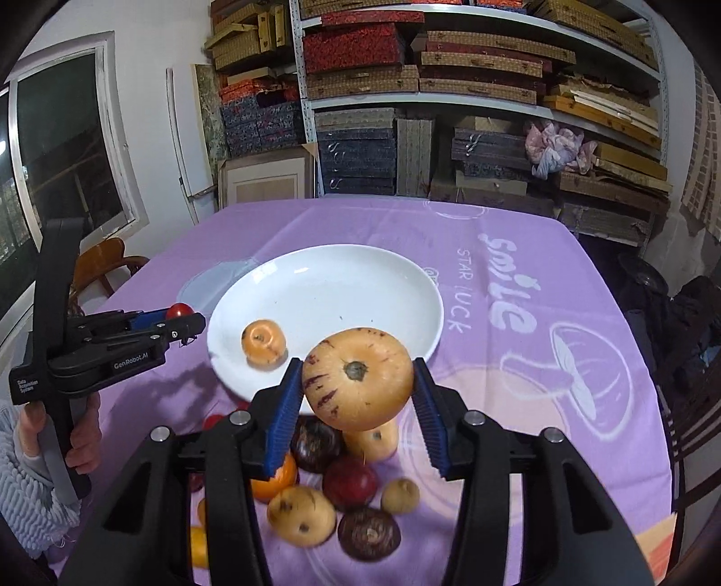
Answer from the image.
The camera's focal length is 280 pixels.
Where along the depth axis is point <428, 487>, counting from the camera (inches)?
6.6 inches
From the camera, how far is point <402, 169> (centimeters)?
123.6 centimeters
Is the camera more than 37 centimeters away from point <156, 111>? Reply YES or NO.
YES
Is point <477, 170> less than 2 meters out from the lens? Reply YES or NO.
YES
